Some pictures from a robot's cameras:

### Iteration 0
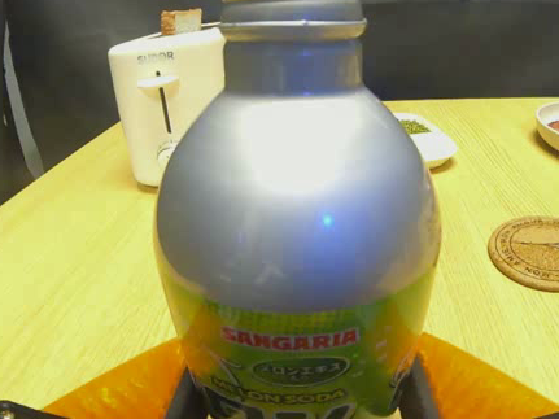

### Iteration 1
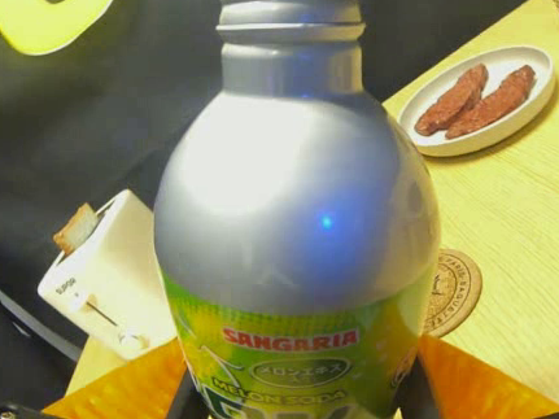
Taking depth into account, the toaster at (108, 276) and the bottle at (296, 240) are 37 centimetres apart.
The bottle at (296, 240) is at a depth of 7 centimetres.
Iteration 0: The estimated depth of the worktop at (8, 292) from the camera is 25 centimetres.
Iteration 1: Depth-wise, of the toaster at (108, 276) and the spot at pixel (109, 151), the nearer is the toaster at (108, 276).
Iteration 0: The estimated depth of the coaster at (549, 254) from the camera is 23 centimetres.
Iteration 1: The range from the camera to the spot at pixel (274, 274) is 7 centimetres.
